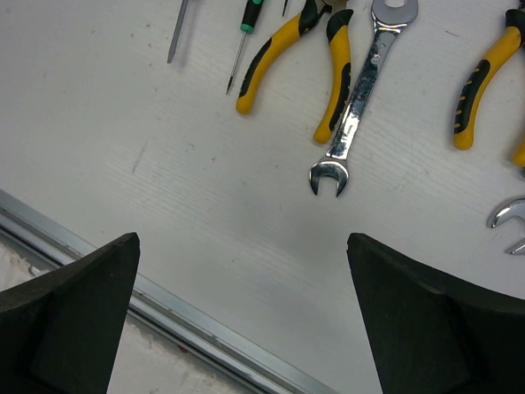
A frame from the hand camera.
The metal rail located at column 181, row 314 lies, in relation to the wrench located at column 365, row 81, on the left side of it in the image.
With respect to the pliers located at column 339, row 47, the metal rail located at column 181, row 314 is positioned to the left in the frame.
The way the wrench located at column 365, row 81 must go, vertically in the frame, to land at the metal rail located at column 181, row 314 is down.
